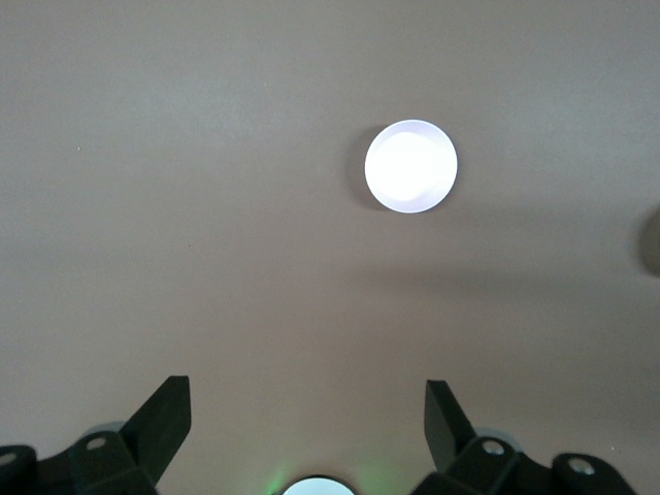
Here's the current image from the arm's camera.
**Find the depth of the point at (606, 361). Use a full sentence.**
The depth of the point at (606, 361) is 24.3 in.

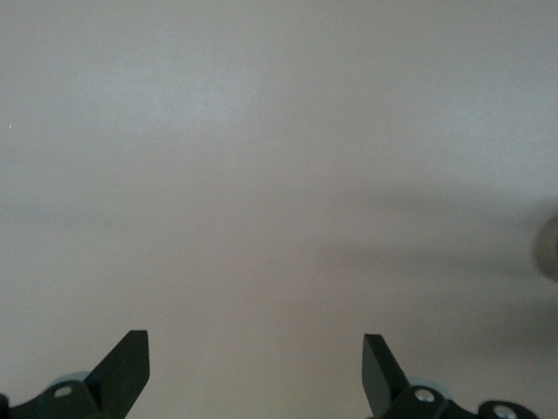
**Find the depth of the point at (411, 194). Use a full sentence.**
The depth of the point at (411, 194) is 21.4 in.

